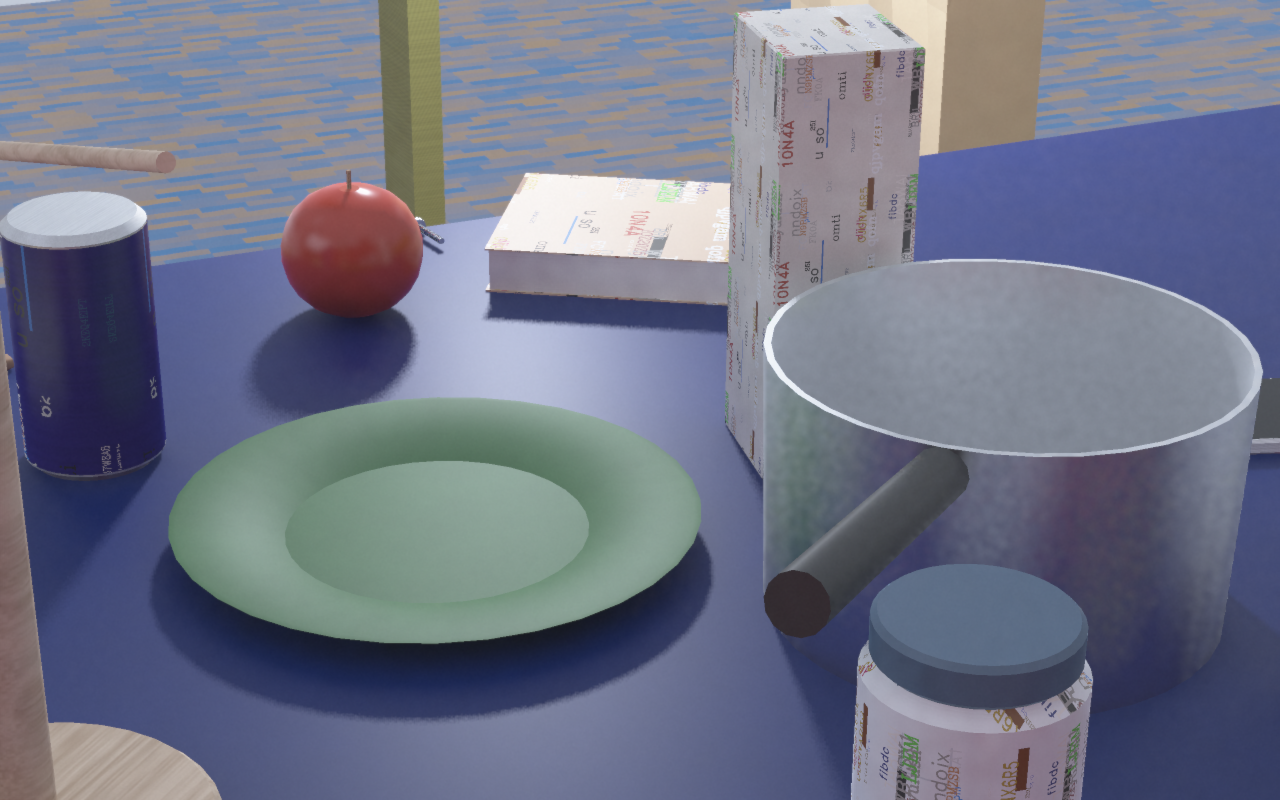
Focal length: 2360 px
Is the jar near 972,689 more in the foreground than the pot near 1010,510?
=> yes
How far are the pot near 1010,510 and the box near 813,172 from each other?
=> roughly 21.9 cm
Find the distance between the surface at 233,195 and the camera.
=> roughly 422.3 cm
